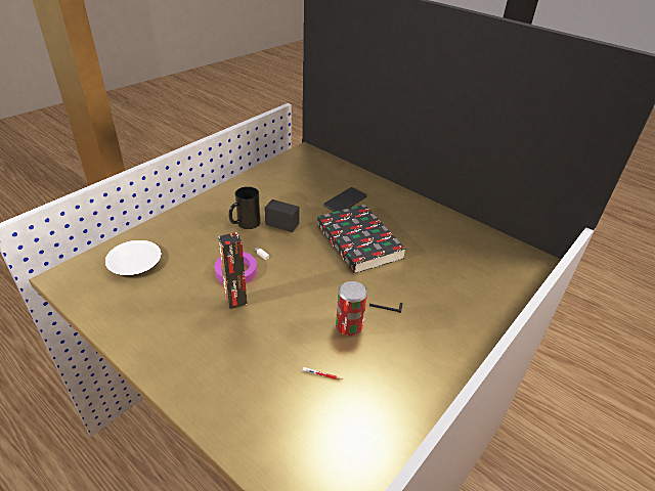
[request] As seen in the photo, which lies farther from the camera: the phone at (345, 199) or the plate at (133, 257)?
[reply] Of the pair the phone at (345, 199) and the plate at (133, 257), the one farther out is the phone.
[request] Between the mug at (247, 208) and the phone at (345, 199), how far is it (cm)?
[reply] Measured in 3D, the distance from the phone at (345, 199) to the mug at (247, 208) is 34 cm.
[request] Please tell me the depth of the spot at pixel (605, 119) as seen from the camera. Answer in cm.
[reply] The picture puts the spot at pixel (605, 119) at a depth of 120 cm.
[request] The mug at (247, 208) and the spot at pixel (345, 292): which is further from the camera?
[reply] Of the two, the mug at (247, 208) and the spot at pixel (345, 292), the farther is the mug at (247, 208).
